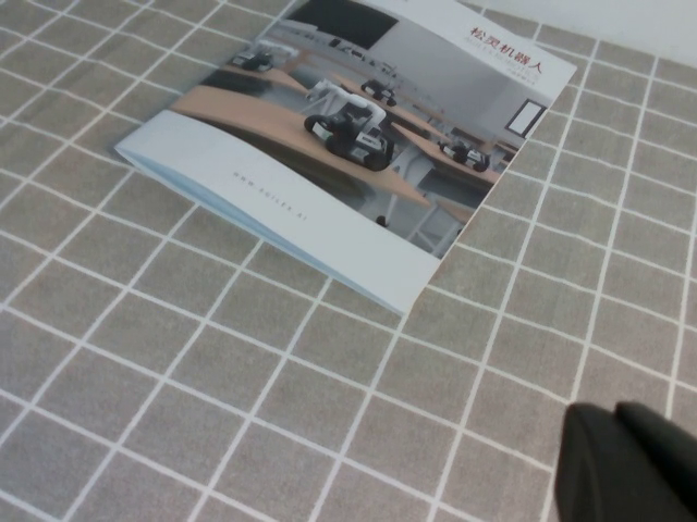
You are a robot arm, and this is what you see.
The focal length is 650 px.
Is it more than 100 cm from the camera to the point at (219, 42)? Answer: No
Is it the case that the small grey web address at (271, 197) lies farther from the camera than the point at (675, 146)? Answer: No
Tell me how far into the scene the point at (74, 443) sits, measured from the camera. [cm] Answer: 31.5
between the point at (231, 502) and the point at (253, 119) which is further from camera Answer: point at (253, 119)
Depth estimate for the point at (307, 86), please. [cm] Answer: 46.9
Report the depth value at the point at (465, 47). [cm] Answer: 52.6
